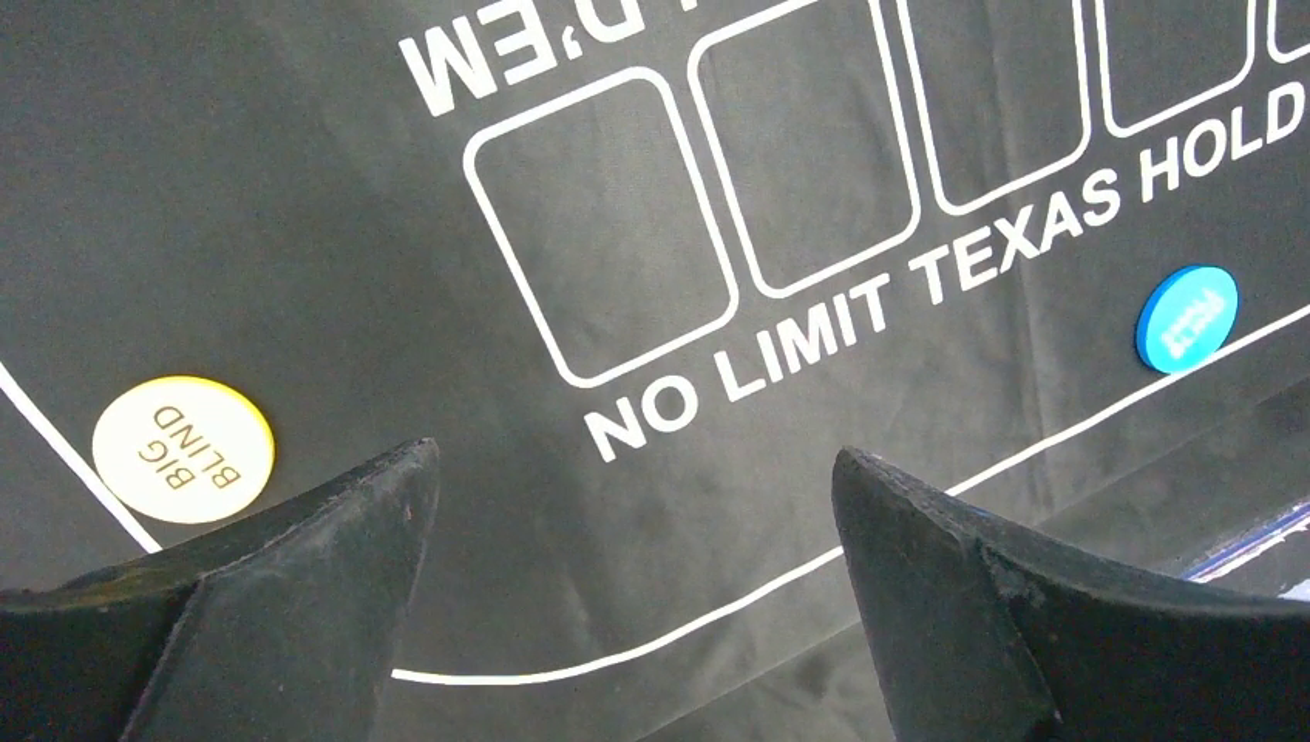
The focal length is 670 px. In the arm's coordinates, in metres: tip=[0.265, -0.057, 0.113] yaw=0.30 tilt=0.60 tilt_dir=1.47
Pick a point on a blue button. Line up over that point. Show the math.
Blue button: pixel (1188, 313)
Going straight down, the gripper lands at: (565, 342)
Error right in the image ≈ 0.284 m
Error up in the image ≈ -0.003 m
Image right, in the arm's axes = (cos(yaw), sin(yaw)) = (cos(0.30), sin(0.30)) = (0.955, 0.296)
Image up, in the arm's axes = (-sin(yaw), cos(yaw)) = (-0.296, 0.955)
Move = error right · image right + error up · image up = 0.284 · (0.955, 0.296) + (-0.003) · (-0.296, 0.955) = (0.272, 0.081) m
Target = tip + move = (0.265, -0.057) + (0.272, 0.081) = (0.537, 0.024) m
Length of the move = √(0.272² + 0.081²) = 0.284 m
Lined up to begin with (within 0.02 m)? 0.284 ≥ 0.02, so no
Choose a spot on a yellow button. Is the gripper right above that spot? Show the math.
Yellow button: pixel (184, 436)
Going straight down, the gripper lands at: (565, 342)
Error right in the image ≈ -0.124 m
Error up in the image ≈ -0.021 m
Image right, in the arm's axes = (cos(yaw), sin(yaw)) = (cos(0.30), sin(0.30)) = (0.955, 0.296)
Image up, in the arm's axes = (-sin(yaw), cos(yaw)) = (-0.296, 0.955)
Move = error right · image right + error up · image up = -0.124 · (0.955, 0.296) + (-0.021) · (-0.296, 0.955) = (-0.112, -0.057) m
Target = tip + move = (0.265, -0.057) + (-0.112, -0.057) = (0.153, -0.114) m
Length of the move = √((-0.112)² + (-0.057)²) = 0.126 m
Lined up (within 0.02 m)? 0.126 ≥ 0.02, so no
